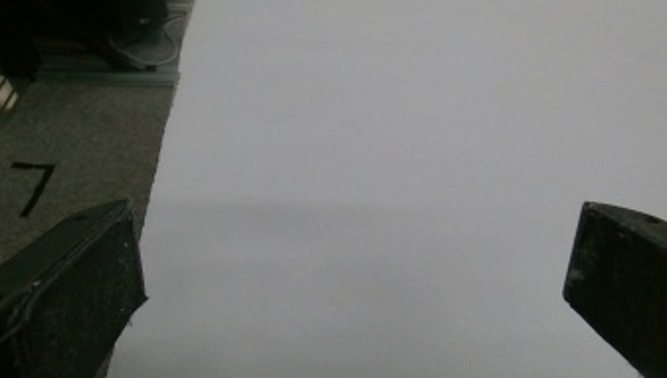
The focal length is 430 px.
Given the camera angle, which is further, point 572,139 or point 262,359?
point 572,139

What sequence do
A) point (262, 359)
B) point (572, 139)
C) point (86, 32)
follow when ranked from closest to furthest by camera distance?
point (262, 359)
point (572, 139)
point (86, 32)

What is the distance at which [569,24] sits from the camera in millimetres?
345

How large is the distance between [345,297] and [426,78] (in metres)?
0.162

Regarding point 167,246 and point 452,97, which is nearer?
point 167,246

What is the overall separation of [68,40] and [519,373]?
1.648m

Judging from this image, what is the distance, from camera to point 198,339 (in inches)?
6.65

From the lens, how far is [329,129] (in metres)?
0.247

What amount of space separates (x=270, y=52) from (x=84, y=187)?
1.096 m

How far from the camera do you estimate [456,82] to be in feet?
0.934

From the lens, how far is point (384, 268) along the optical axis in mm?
199

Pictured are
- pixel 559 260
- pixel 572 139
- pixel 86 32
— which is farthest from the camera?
pixel 86 32

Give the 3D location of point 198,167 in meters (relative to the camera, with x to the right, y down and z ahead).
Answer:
(-0.070, -0.011, 0.221)

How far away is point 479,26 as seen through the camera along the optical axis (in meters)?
0.331

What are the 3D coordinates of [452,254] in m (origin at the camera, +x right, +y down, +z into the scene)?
(0.056, 0.031, 0.206)

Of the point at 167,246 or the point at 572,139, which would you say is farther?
the point at 572,139

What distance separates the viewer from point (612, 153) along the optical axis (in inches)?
10.12

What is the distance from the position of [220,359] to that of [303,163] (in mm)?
108

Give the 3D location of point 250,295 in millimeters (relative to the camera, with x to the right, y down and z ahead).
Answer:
(-36, 46, 183)

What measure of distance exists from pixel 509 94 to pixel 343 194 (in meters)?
0.139

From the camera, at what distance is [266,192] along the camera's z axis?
216mm

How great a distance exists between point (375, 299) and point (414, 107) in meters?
0.127

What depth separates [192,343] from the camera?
6.61 inches
